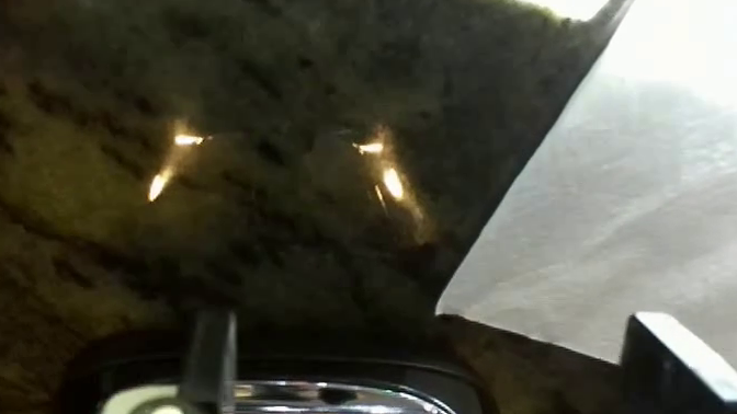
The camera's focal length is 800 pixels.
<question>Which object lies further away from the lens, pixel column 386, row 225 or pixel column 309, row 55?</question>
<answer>pixel column 386, row 225</answer>
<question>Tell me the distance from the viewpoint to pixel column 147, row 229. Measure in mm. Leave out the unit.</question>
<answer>280</answer>
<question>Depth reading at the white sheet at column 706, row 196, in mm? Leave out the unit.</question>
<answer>291</answer>
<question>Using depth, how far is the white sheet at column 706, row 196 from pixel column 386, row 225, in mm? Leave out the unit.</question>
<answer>108</answer>
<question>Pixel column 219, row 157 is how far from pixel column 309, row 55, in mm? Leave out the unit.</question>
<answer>46</answer>
